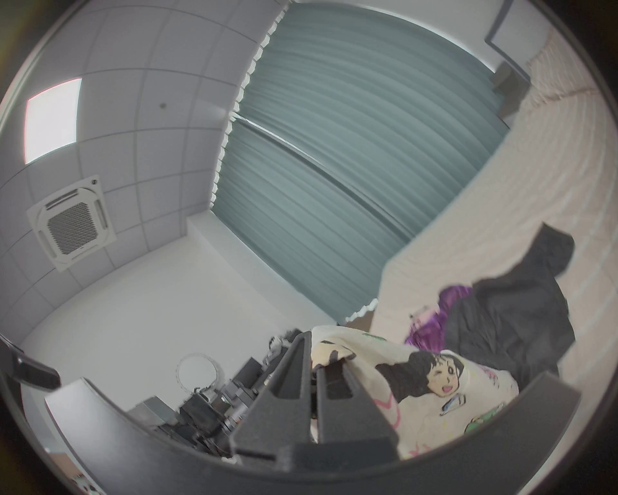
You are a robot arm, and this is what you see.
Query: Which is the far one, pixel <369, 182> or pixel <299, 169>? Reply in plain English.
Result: That's pixel <299, 169>.
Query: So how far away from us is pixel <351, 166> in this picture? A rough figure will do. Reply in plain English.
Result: 5 feet, roughly.
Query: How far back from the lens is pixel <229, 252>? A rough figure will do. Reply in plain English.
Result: Its depth is about 7 feet.
